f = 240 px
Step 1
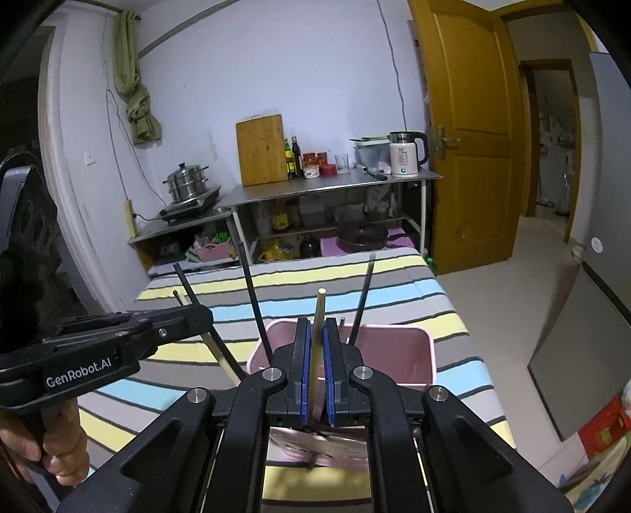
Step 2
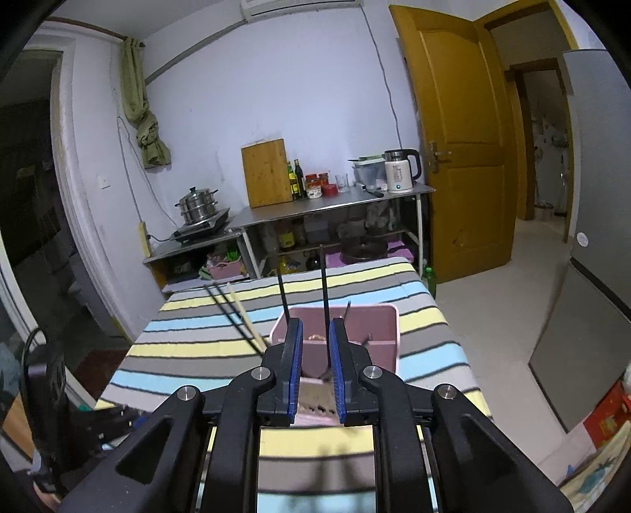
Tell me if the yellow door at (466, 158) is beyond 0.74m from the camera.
yes
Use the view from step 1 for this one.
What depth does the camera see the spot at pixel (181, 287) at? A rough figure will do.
0.6m
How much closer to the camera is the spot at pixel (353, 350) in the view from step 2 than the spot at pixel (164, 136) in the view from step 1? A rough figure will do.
1.2m
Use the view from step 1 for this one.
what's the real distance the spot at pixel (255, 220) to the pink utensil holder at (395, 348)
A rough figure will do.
1.4m
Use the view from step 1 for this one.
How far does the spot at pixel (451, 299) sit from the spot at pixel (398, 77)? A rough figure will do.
1.5m
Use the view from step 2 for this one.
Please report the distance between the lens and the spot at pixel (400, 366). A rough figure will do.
0.3m
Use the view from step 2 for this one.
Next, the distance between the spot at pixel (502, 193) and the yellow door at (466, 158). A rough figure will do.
0.4m
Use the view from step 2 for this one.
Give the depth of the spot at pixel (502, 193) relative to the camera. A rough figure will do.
1.3m
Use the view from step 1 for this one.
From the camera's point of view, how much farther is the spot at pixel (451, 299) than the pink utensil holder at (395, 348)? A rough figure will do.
1.1m
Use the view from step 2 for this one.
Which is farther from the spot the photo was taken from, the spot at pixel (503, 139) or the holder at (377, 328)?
the spot at pixel (503, 139)
